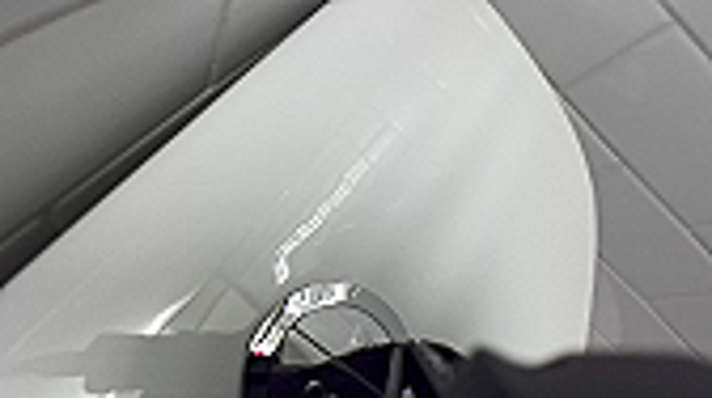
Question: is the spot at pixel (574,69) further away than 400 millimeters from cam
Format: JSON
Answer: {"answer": false}

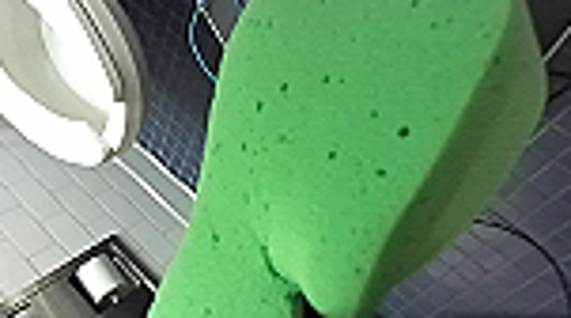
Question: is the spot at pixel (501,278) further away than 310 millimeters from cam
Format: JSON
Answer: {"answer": true}

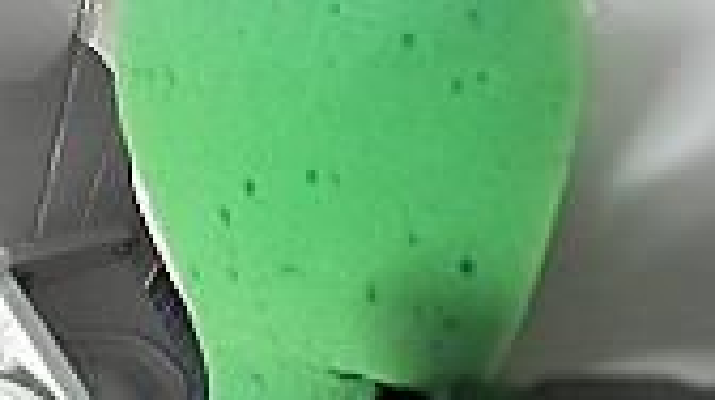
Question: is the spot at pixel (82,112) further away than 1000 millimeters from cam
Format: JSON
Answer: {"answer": false}

